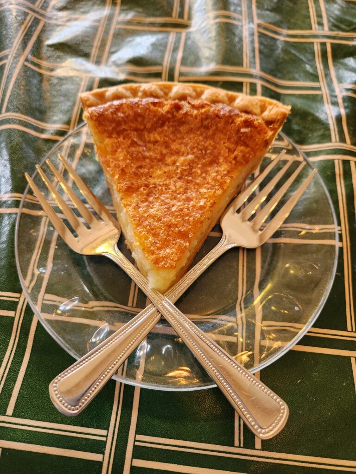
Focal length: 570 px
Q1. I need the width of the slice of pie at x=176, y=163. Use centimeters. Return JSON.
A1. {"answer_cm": 9.7}

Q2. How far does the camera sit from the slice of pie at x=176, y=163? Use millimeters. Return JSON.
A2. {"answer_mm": 340}

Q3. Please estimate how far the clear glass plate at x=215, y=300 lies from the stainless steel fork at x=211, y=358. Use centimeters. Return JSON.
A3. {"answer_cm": 4.3}

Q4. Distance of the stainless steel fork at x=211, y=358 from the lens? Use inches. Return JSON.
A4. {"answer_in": 10.8}

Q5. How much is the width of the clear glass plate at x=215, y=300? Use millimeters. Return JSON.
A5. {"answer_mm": 169}

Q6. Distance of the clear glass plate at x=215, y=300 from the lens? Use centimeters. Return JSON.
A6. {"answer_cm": 31.0}

